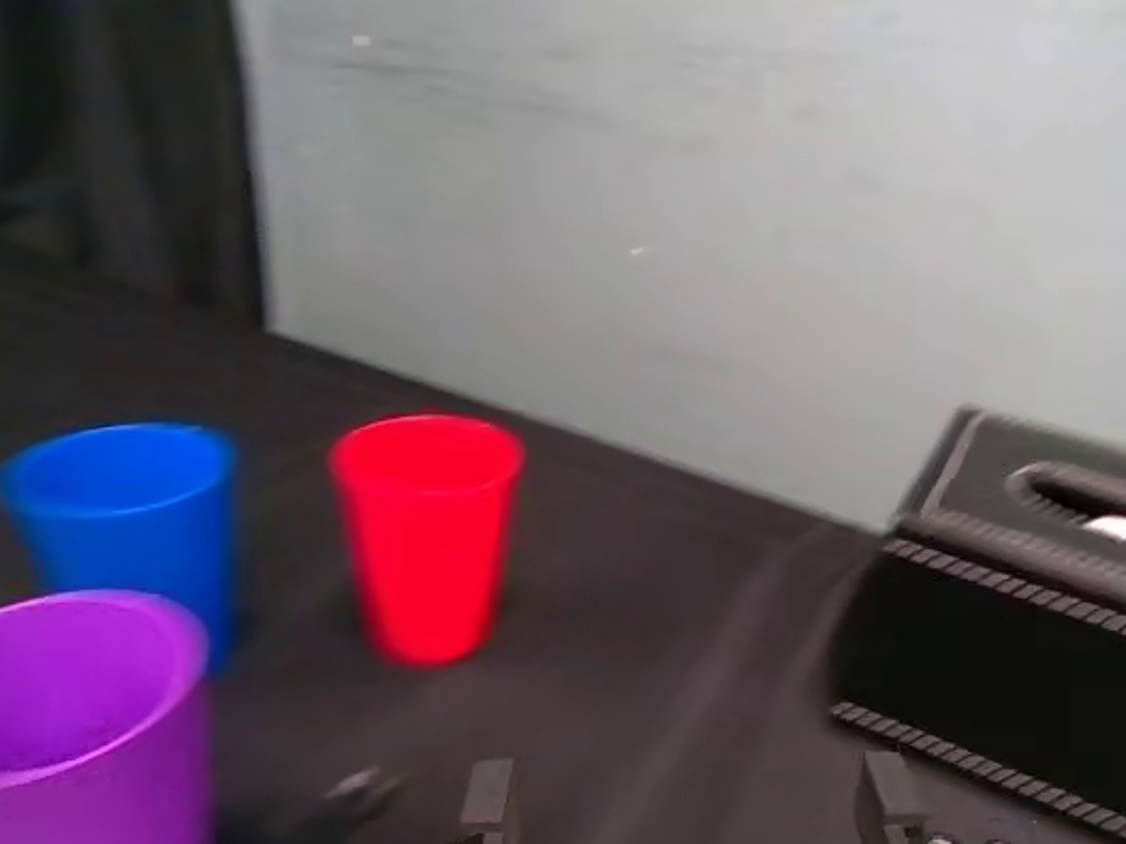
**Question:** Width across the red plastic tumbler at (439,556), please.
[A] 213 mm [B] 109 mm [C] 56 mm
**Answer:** [C]

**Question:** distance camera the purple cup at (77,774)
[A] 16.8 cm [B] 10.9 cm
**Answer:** [A]

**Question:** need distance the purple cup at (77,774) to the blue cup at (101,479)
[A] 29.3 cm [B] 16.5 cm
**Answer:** [B]

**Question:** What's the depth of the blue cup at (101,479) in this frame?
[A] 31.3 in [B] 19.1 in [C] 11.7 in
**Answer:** [C]

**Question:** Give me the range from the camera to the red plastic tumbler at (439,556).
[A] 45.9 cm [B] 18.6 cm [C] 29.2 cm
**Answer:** [C]

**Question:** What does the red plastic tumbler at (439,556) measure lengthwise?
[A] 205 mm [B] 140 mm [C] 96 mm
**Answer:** [C]

